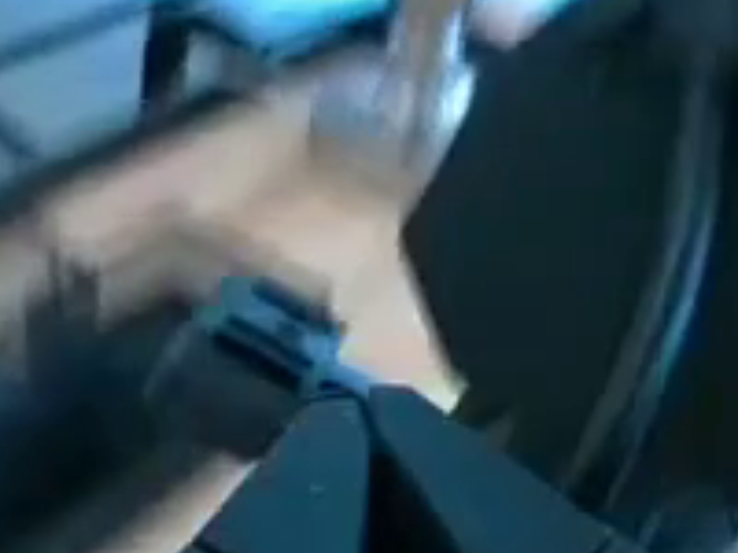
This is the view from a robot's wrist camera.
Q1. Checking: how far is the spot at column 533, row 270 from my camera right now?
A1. ~6.6 inches

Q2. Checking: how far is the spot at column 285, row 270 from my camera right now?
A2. ~26.1 inches

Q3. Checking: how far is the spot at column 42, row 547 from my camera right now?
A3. ~18.5 inches

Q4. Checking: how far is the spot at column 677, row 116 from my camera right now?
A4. ~6.3 inches

